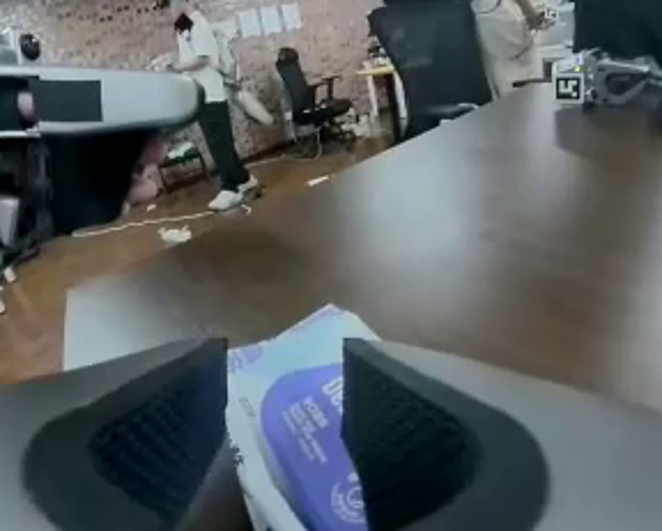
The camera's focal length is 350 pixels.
The camera's distance to the surface at [47, 40] comes out to 6.6 feet.
Taking the surface at [341, 231] as the reference, the surface at [322, 12] is farther away by 10.1 feet.
The vector from the surface at [348, 196] to the surface at [228, 31] has a length of 11.8 feet.
The estimated depth of the surface at [228, 31] from the camera is 9.7 feet.
Between the surface at [348, 196] and the surface at [295, 70], the object deeper in the scene is the surface at [295, 70].
The range from the camera to the surface at [304, 479] is 0.5 feet.
